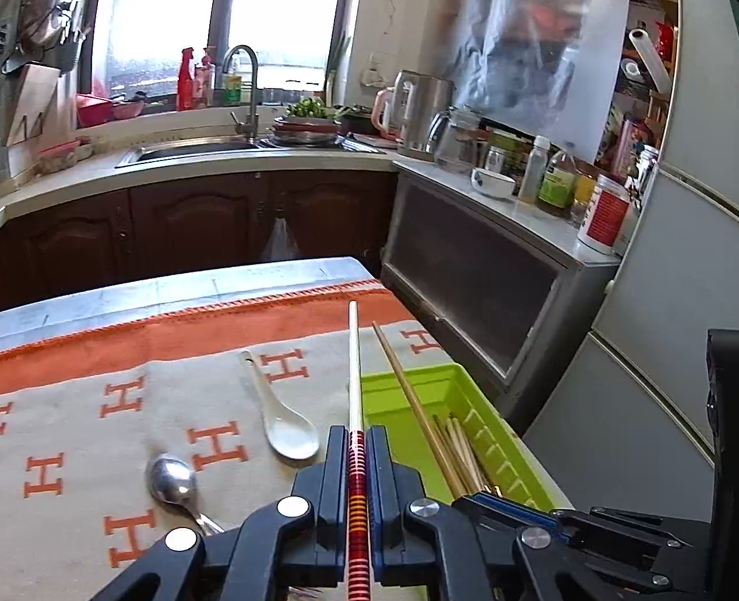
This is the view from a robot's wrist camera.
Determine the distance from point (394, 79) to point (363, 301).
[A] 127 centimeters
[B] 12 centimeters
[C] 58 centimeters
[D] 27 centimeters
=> A
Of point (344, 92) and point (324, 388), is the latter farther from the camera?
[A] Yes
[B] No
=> B
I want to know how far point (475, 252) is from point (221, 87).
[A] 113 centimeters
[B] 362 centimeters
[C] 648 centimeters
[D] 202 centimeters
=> A
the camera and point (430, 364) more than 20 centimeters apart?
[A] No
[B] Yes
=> B
